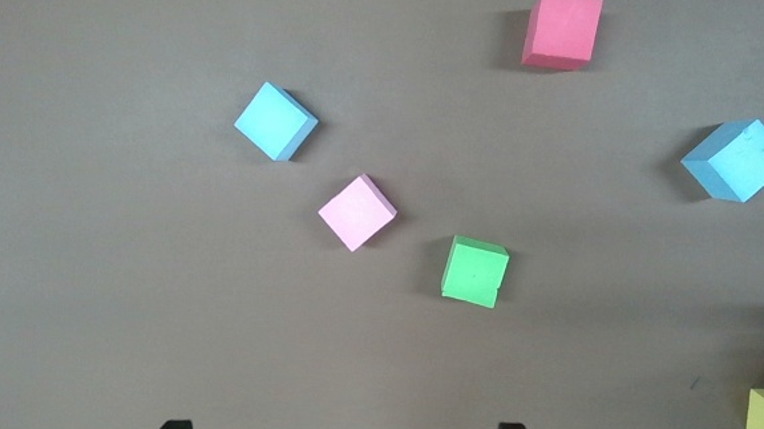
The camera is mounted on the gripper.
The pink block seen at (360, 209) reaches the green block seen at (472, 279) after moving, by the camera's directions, 4.9 inches right, 3.1 inches down and 0.1 inches forward.
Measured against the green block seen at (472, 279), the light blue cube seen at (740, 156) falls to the right in the image.
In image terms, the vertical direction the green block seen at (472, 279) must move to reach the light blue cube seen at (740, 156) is up.
